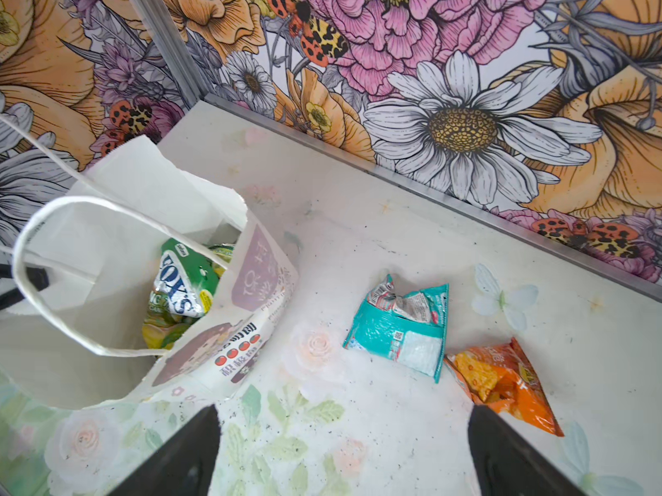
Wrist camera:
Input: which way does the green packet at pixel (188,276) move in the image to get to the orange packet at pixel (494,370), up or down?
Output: Down.
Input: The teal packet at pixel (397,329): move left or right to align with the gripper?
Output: Left.
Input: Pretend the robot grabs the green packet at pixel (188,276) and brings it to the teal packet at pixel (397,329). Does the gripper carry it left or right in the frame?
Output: Right.
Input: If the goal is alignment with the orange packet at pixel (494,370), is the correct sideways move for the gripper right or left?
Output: Right.
